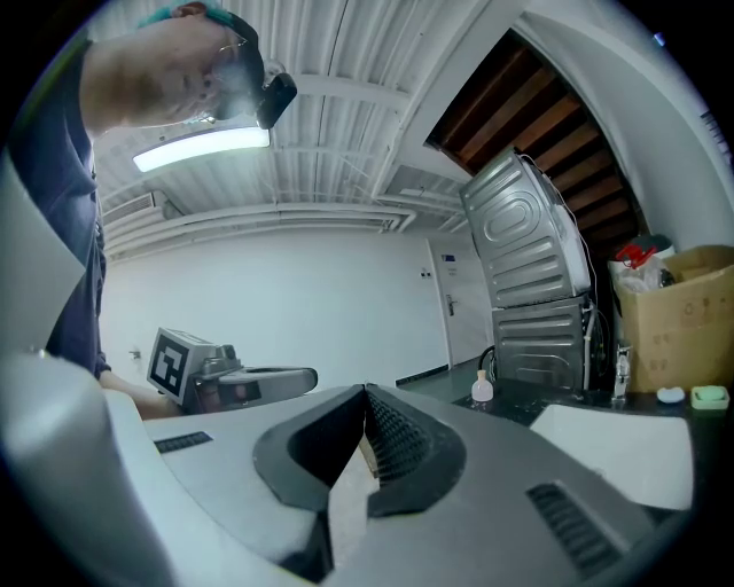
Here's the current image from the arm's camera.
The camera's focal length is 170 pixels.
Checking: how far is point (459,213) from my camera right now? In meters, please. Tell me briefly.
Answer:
2.38 m, roughly.
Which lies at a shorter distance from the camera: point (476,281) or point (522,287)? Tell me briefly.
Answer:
Pretty sure it's point (522,287).
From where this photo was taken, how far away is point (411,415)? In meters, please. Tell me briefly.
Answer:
It's roughly 0.07 m from the lens.
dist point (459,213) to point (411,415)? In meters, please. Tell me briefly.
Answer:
3.03 m or so.
